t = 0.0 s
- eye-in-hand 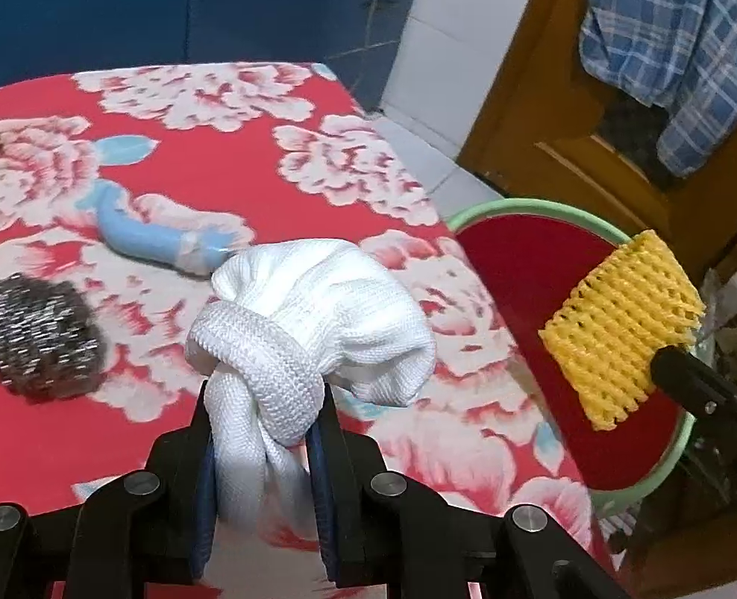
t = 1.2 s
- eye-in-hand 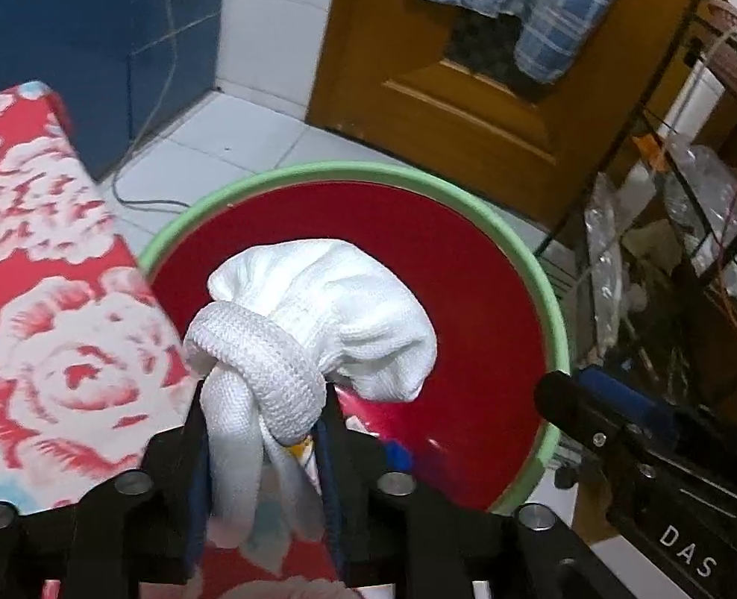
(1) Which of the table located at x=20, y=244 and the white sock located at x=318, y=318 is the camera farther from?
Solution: the table
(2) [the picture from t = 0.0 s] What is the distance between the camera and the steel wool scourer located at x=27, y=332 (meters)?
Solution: 0.123 m
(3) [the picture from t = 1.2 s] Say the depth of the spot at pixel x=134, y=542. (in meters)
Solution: 0.060 m
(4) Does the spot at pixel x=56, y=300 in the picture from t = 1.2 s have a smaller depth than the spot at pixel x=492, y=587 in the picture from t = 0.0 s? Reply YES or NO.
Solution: NO
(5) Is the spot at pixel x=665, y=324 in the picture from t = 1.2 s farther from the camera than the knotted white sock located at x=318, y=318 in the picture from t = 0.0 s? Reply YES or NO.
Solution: YES
